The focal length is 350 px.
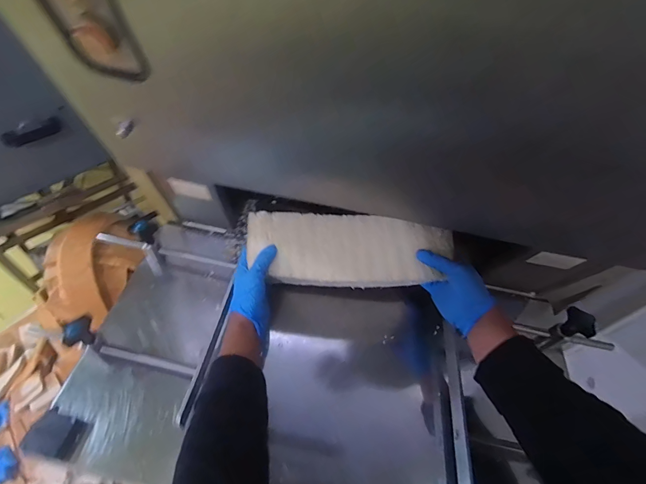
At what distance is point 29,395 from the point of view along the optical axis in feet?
3.529

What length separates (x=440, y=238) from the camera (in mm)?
517

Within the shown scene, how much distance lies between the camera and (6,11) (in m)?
0.277

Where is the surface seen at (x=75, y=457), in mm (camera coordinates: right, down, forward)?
(-317, 275, 415)

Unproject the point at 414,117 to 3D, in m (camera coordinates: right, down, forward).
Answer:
(0.126, -0.172, 0.496)

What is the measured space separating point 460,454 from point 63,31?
2.006 feet

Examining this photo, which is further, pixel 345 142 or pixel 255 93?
pixel 345 142

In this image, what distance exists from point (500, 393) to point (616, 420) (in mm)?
105

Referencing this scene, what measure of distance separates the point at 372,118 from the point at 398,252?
202 millimetres

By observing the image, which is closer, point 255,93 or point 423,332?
point 255,93

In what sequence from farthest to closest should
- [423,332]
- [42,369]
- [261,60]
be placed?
[42,369]
[423,332]
[261,60]

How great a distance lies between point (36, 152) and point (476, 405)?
1.289 metres

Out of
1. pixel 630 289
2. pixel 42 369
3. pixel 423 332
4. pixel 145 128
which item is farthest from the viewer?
pixel 42 369

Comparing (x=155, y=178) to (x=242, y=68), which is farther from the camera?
(x=155, y=178)

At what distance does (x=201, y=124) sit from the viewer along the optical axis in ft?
1.420

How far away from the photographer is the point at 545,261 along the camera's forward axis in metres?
0.504

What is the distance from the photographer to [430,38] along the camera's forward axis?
1.405 ft

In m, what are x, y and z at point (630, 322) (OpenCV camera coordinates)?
(0.788, 0.210, 0.935)

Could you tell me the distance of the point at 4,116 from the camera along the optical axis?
89.4 cm

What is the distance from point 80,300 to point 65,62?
0.833 m

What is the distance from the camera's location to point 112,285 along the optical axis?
0.971 m

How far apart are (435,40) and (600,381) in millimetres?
1287

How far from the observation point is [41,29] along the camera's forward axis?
285 millimetres
